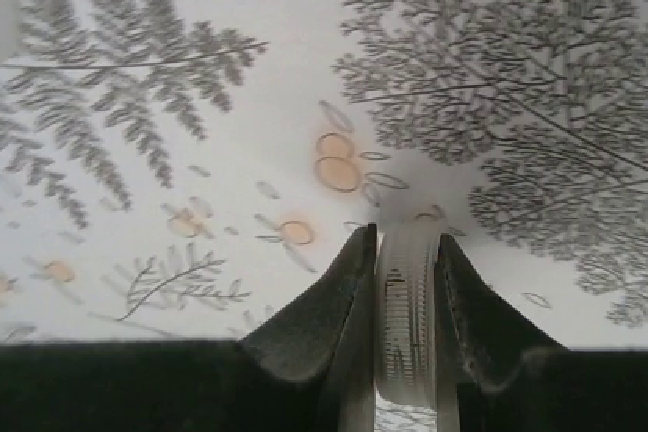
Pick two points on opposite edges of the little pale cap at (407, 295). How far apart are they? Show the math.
Physical size ≈ 3.9 cm
Endpoints: (403, 405), (410, 223)
Size in pixels = √((410 - 403)² + (405 - 223)²) = 182 px
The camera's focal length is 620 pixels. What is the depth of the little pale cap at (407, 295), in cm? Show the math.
Depth = focal length × physical size / size in pixels = 620 × 3.9 / 182 = 13.3 cm
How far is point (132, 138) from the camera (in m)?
0.156
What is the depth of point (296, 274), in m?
0.171
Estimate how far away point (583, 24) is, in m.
0.116
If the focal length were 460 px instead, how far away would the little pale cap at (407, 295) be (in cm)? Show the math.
Depth = focal length × physical size / size in pixels = 460 × 3.9 / 182 = 9.9 cm
